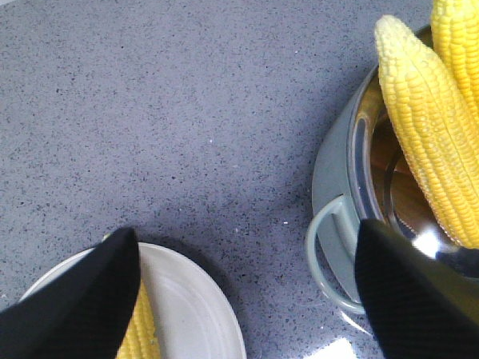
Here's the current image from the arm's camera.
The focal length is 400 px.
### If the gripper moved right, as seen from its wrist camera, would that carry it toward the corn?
Yes

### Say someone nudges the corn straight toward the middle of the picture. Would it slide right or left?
Left

